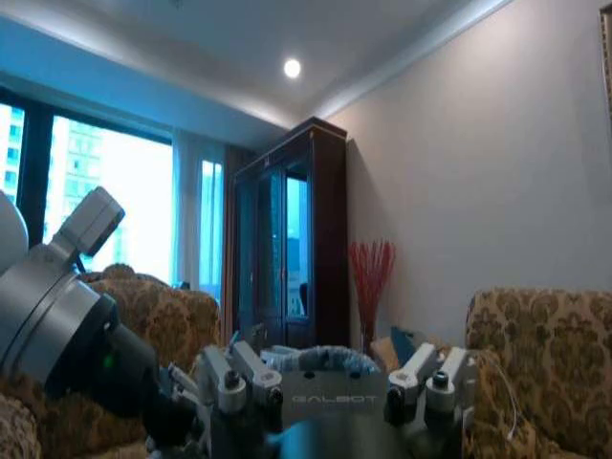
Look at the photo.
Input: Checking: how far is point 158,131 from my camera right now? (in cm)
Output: It's roughly 366.2 cm from the lens.
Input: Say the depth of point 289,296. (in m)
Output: Point 289,296 sits about 2.839 m away.
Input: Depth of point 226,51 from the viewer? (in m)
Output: Point 226,51 sits about 2.669 m away.
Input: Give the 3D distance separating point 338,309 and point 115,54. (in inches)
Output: Roughly 91.2 in in a straight line.
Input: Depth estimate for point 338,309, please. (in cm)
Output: About 269.1 cm.
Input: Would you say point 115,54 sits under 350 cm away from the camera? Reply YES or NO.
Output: YES
